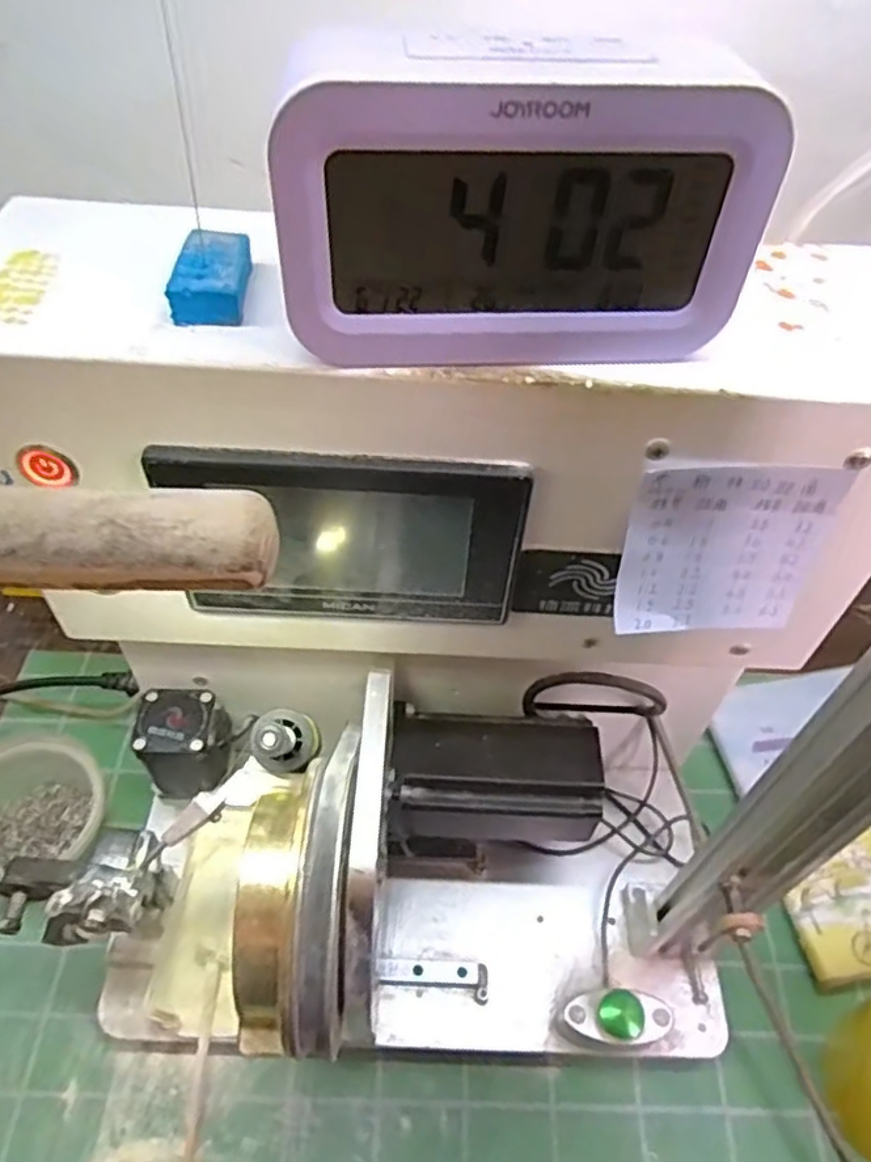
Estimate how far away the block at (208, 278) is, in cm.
25.5
